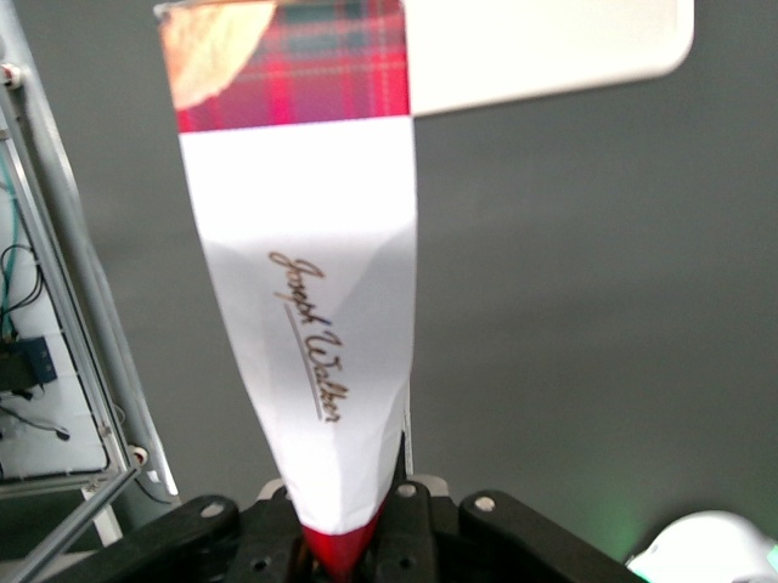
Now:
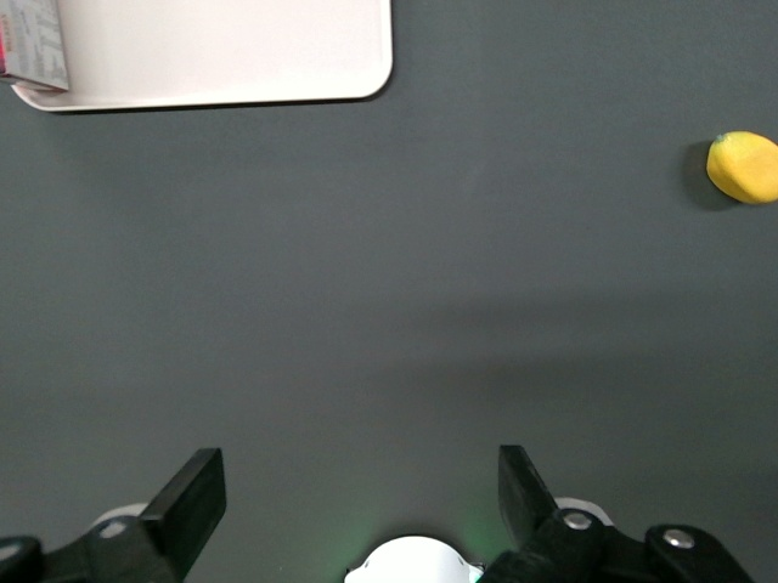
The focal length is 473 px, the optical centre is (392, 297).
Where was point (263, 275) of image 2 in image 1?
[555, 240]
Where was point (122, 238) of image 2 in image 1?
hidden
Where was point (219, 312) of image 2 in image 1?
[508, 286]
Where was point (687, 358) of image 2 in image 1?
out of view
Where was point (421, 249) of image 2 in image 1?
[724, 189]
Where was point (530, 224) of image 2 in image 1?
out of view
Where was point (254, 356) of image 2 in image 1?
[544, 327]
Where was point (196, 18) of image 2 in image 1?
out of view
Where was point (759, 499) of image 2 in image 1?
out of view
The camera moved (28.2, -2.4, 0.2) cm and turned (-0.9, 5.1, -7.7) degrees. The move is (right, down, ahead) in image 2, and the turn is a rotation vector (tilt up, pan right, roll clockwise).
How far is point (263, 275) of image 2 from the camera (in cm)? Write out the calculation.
Match in image 1: (555, 240)
Lens distortion: small
Corrected for the turn = (555, 240) rotated by (0.9, -5.1, 7.7) degrees = (516, 253)
Parallax in x = 516 − 263 = 253 px
Pixels from centre = 516 − 392 = 124 px
Depth = (focal length × move right − pixels from centre × move ahead) / parallax = (473 × 28.2 − 124 × 0.2) / 253 = (13338.6 − 24.8) / 253 = 13313.8 / 253 = 52.6 cm
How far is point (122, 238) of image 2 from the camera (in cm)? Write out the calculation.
Match in image 1: hidden, so can't triangulate
Estimated depth ≈ 51.4 cm
